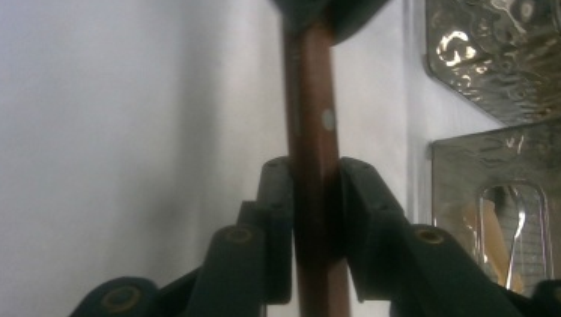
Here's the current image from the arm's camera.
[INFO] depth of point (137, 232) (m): 0.101
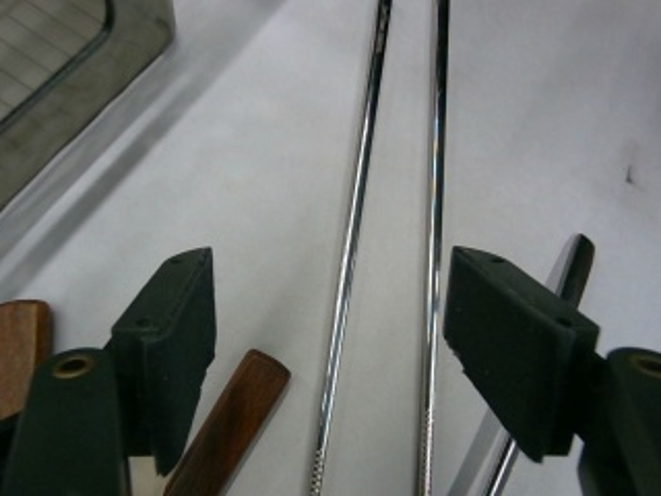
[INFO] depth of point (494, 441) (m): 0.160
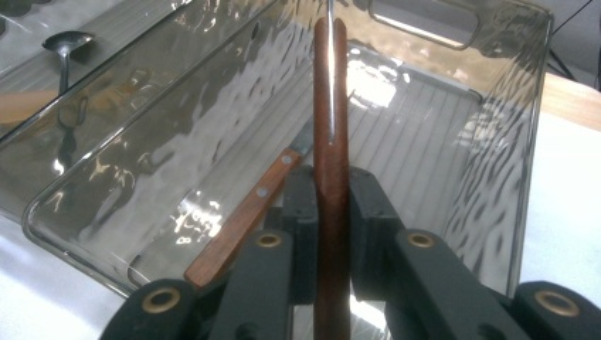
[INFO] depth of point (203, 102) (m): 0.163
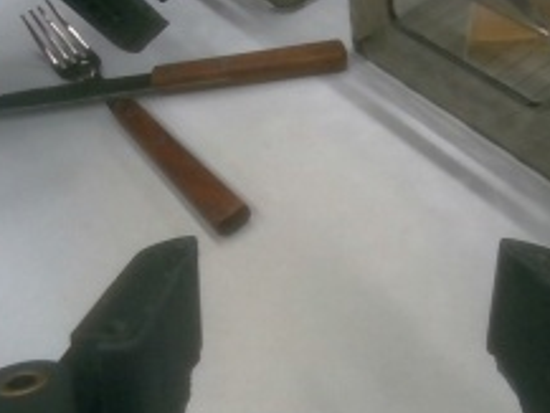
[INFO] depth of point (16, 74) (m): 0.321
